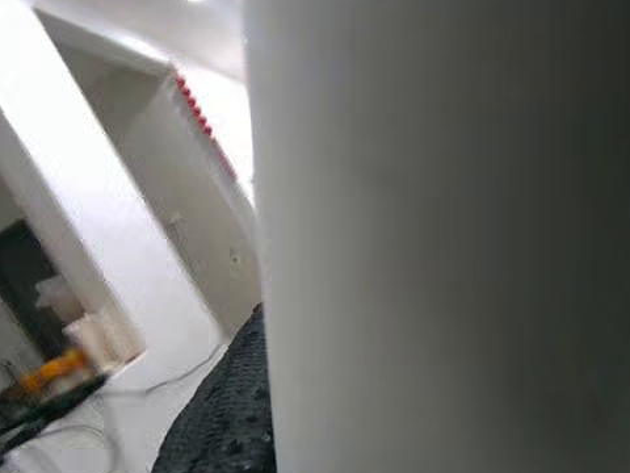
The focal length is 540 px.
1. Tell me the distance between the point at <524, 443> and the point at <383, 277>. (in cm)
about 2.6 centimetres
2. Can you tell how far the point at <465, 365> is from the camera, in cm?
about 5.5 centimetres
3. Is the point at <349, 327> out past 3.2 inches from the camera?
no
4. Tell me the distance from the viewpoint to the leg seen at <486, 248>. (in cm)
about 4.9 centimetres
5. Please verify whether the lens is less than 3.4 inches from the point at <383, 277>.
yes
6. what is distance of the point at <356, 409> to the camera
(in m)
about 0.063 metres
